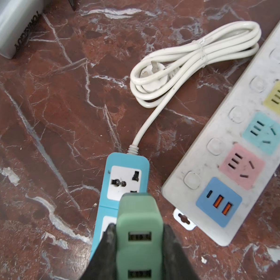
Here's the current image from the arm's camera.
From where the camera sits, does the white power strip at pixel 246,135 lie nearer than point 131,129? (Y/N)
Y.
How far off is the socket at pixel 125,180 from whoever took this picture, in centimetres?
I'd estimate 17.1 centimetres.
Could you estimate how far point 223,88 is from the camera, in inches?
Point 223,88 sits about 8.5 inches away.
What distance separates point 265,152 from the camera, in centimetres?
Maybe 16.6 centimetres.
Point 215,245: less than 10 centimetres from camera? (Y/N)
N.
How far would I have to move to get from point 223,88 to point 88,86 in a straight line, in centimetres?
19.1 centimetres
